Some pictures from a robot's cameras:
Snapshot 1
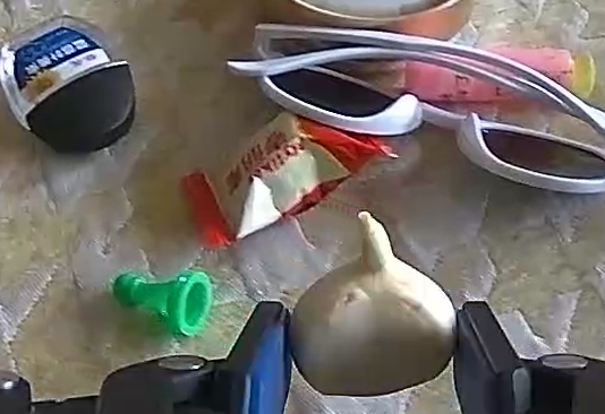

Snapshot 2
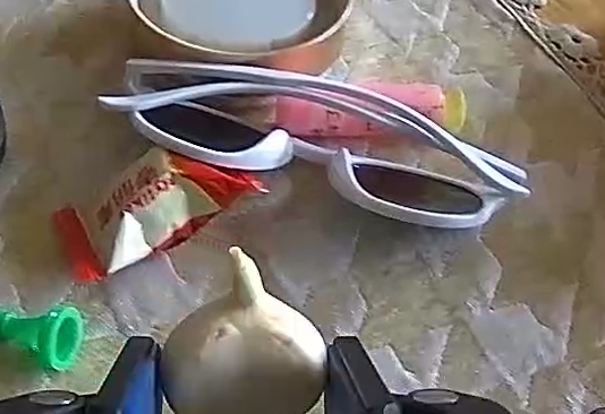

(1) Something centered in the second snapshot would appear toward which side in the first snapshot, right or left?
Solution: right
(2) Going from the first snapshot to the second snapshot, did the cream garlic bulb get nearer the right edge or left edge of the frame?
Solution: left edge
